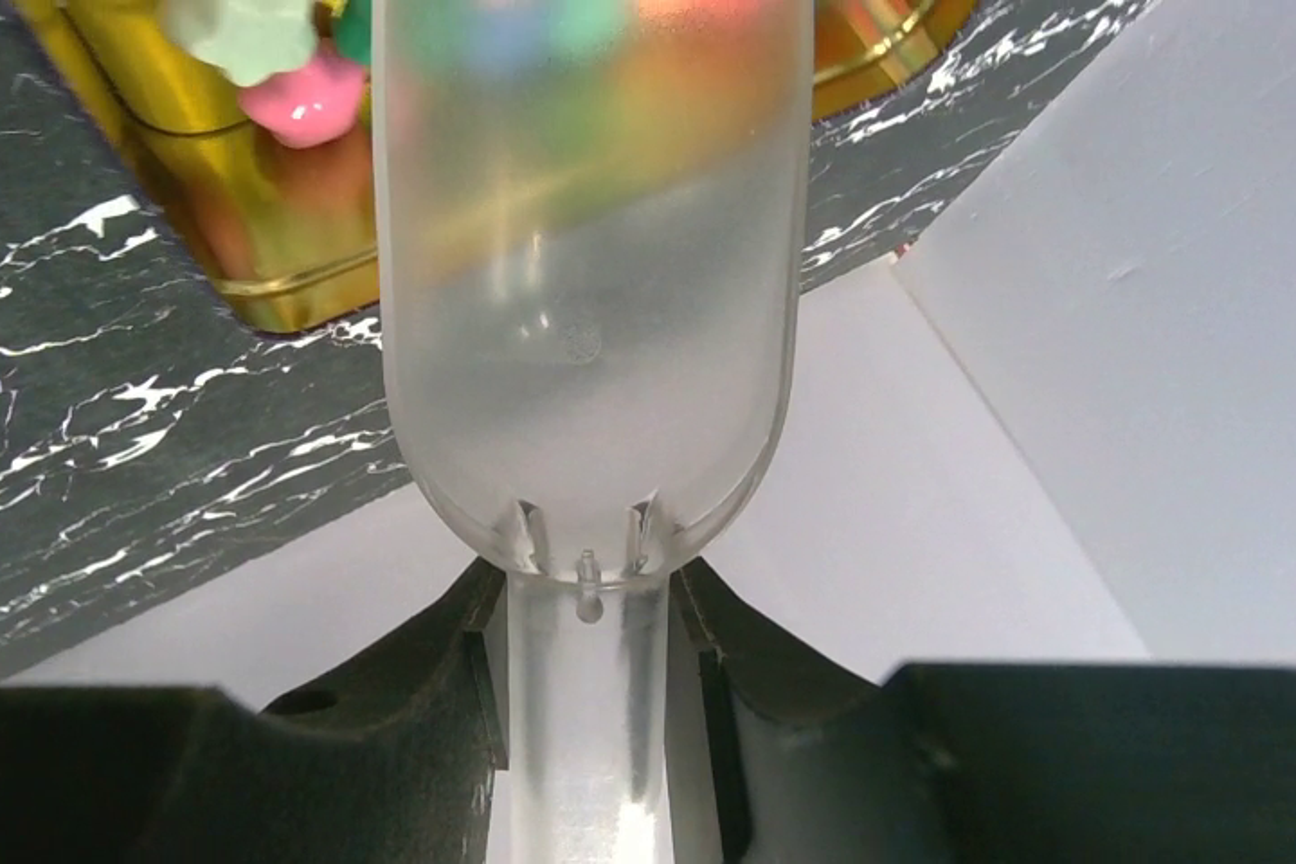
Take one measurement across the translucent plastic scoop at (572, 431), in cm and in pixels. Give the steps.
Physical span: about 5.5 cm
Edge pixels: (396, 431), (778, 431)
Apparent span = 778 - 396 = 382 px
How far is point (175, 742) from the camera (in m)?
0.032
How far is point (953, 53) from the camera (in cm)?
32.5
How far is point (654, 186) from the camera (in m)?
0.102
